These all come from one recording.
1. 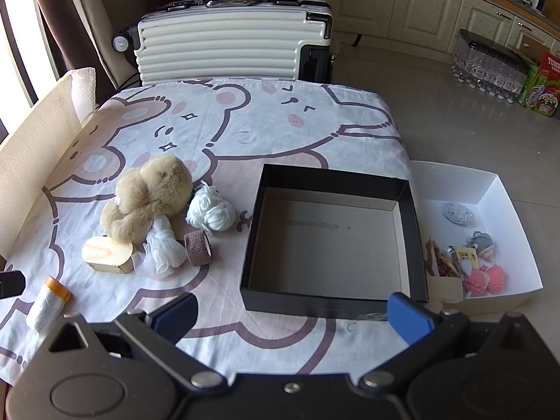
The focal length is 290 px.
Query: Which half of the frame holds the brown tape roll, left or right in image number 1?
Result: left
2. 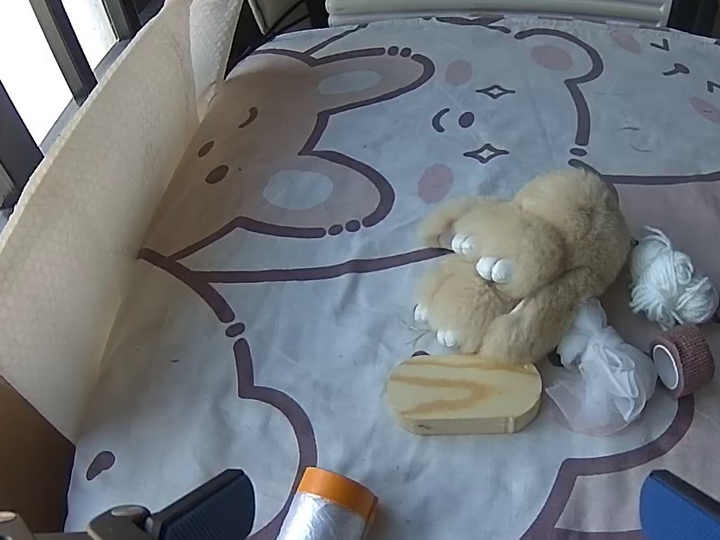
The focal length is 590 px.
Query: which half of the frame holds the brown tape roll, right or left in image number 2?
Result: right
